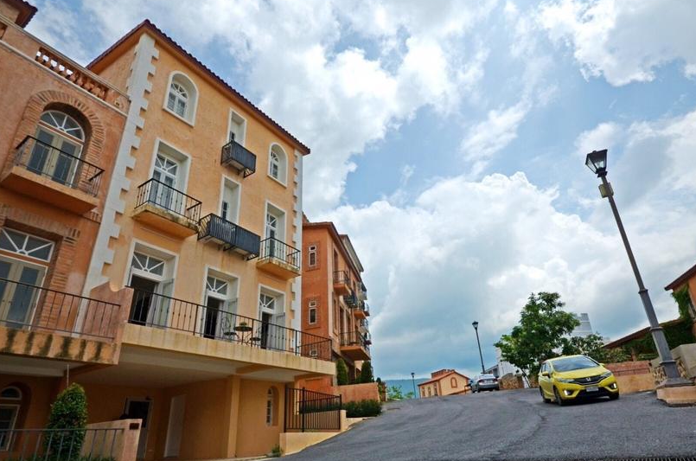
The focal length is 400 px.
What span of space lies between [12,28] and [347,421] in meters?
16.6

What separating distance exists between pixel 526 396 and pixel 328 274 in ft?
49.3

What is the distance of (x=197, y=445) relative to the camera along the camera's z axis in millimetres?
13114

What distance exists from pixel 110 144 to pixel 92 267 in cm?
412

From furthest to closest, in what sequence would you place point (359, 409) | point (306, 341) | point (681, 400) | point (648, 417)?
point (306, 341) > point (359, 409) > point (681, 400) > point (648, 417)

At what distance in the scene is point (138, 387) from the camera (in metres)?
13.3

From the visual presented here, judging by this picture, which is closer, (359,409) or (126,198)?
(126,198)

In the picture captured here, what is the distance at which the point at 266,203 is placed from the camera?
703 inches

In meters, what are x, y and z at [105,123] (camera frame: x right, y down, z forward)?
(-7.46, -3.27, 12.92)

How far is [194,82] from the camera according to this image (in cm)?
1696

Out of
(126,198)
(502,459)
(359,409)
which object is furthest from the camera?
(359,409)

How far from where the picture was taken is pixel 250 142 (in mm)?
18609

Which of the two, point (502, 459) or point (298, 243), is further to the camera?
point (298, 243)

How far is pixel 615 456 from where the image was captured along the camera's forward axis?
190 inches

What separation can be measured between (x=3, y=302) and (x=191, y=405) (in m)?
6.72

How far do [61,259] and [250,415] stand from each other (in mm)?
7616

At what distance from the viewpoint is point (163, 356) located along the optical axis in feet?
35.6

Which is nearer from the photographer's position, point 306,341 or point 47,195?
point 47,195

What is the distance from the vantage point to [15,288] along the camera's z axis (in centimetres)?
974

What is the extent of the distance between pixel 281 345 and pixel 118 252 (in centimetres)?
657

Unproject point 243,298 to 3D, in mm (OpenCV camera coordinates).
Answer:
(-3852, 2564, 14818)

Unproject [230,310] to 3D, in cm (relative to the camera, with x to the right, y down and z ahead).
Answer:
(-420, 289, 1436)

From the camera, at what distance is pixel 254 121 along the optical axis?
63.6 ft
